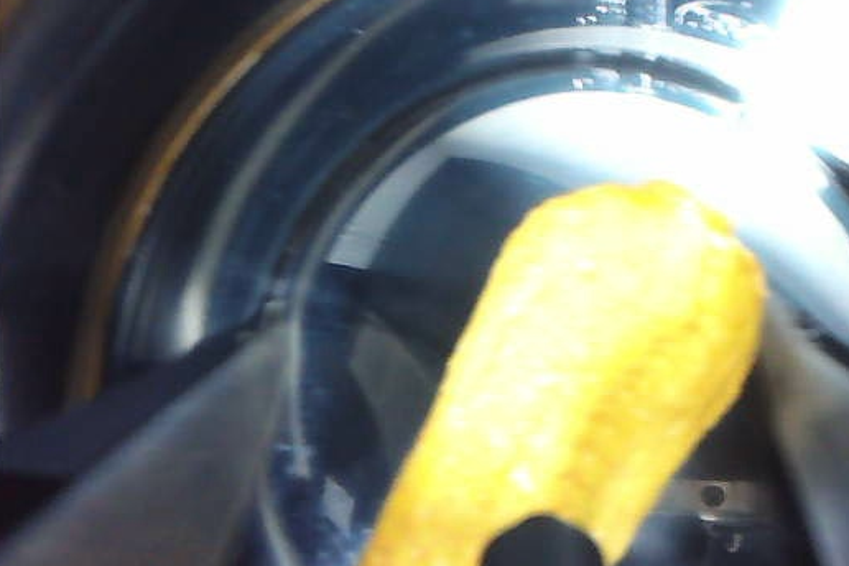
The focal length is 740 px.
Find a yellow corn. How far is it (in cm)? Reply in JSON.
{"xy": [599, 334], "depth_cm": 10.7}
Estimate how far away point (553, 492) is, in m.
0.102
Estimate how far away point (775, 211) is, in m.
0.145
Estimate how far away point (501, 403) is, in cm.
10.4
